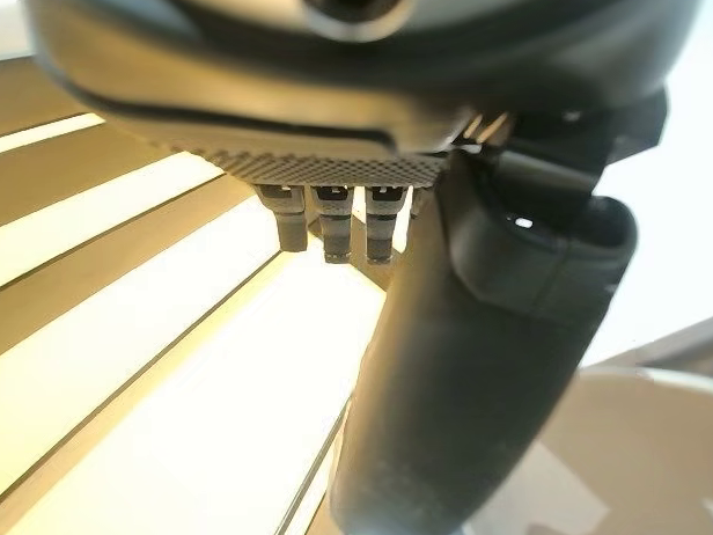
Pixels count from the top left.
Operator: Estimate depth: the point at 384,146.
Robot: 6.3 centimetres
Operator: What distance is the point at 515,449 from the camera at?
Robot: 6.7 centimetres
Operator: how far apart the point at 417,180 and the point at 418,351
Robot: 3.8 centimetres
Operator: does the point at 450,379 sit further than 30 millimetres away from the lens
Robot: yes
